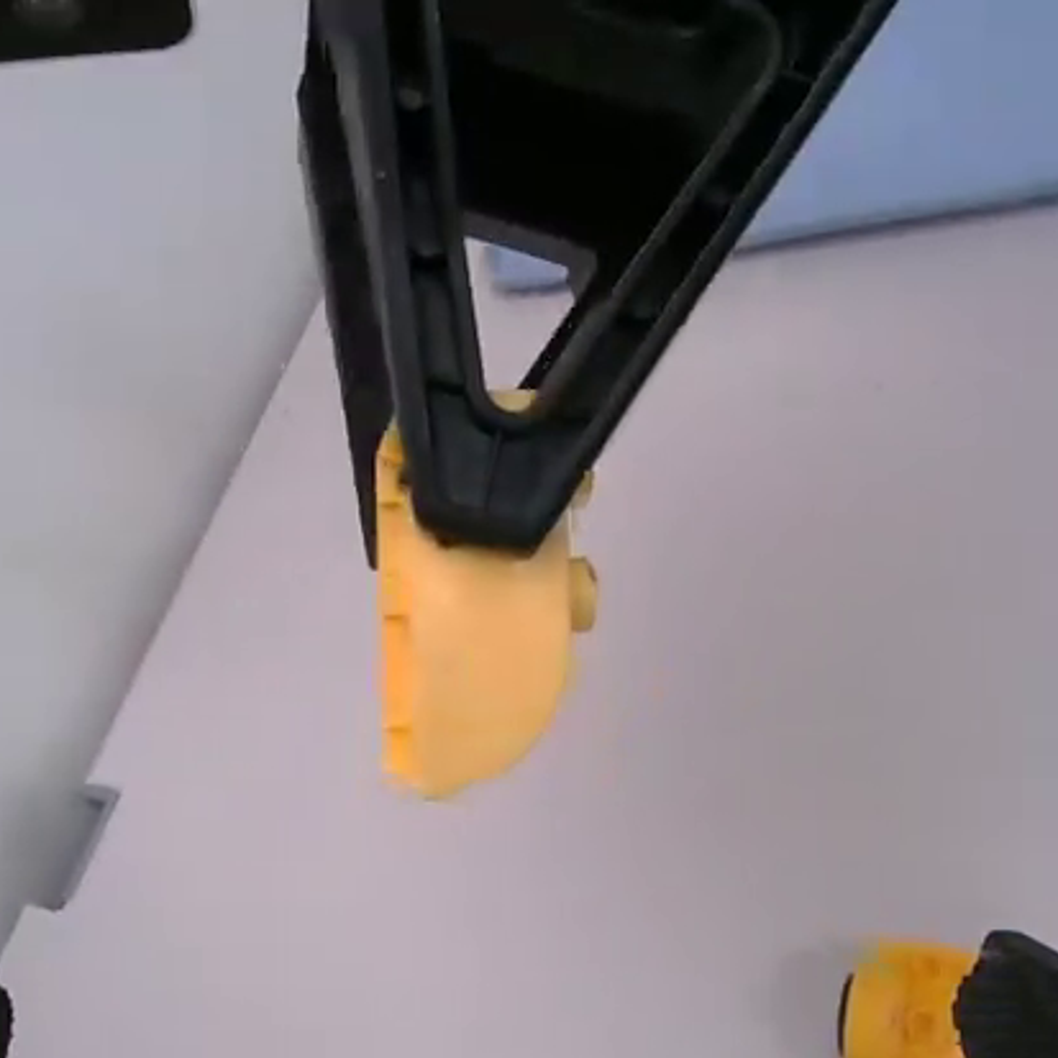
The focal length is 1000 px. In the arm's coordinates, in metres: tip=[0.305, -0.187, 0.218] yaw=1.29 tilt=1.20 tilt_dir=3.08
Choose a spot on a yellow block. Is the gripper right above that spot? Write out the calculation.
Yellow block: pixel (480, 641)
Spot straight below the gripper: below the image
Error right in the image ≈ 0.004 m
Error up in the image ≈ 0.036 m
Image right, in the arm's axes = (cos(yaw), sin(yaw)) = (cos(1.29), sin(1.29)) = (0.277, 0.961)
Image up, in the arm's axes = (-sin(yaw), cos(yaw)) = (-0.961, 0.277)
Move = error right * image right + error up * image up = 0.004 * (0.277, 0.961) + 0.036 * (-0.961, 0.277) = (-0.033, 0.014) m
Goal = tip + move = (0.305, -0.187) + (-0.033, 0.014) = (0.272, -0.173) m
Distance to move = sqrt((-0.033)^2 + 0.014^2) = 0.036 m
Lined up (within 0.02 m)? 0.036 >= 0.02, so no
